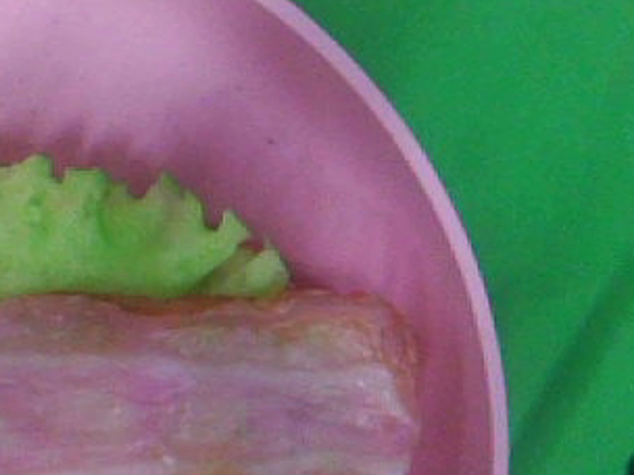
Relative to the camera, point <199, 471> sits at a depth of 0.177 m.
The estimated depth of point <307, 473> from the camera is 0.186 m.
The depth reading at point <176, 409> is 0.172 m.
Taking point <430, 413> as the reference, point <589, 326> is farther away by 0.041 m.
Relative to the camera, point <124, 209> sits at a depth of 0.173 m.
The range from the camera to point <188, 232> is 0.177 m.
